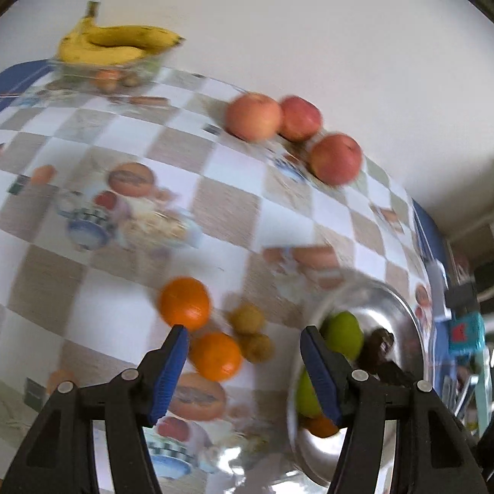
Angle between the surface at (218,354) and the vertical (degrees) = 82
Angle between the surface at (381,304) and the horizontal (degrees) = 50
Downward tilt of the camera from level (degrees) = 57
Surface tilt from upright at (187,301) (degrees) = 87
